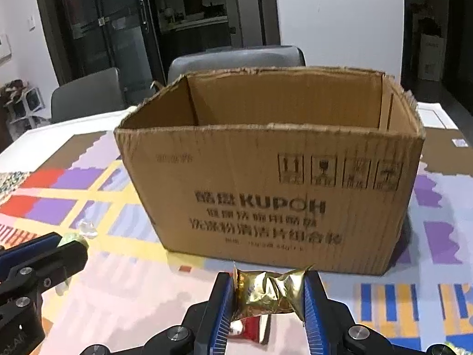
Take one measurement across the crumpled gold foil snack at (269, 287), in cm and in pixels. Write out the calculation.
Actual size ~ 1.8 cm
Edge pixels: (269, 314), (270, 271)
Size in the image = sqrt((270 - 269)**2 + (314 - 271)**2) = 43 px
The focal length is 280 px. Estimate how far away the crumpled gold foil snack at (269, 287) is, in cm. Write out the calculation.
Depth = focal length * actual size / size in the image = 280 * 1.8 / 43 = 11.7 cm
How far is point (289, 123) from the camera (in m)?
0.315
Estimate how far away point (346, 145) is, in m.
0.163
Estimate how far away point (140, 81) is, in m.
1.563
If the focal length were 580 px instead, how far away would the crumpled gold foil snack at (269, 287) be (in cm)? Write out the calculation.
Depth = focal length * actual size / size in the image = 580 * 1.8 / 43 = 24.3 cm
